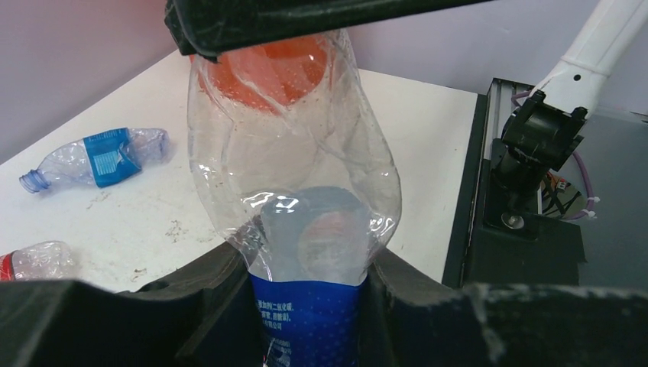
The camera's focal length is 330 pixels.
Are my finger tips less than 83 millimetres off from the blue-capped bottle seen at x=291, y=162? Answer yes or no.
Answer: Yes.
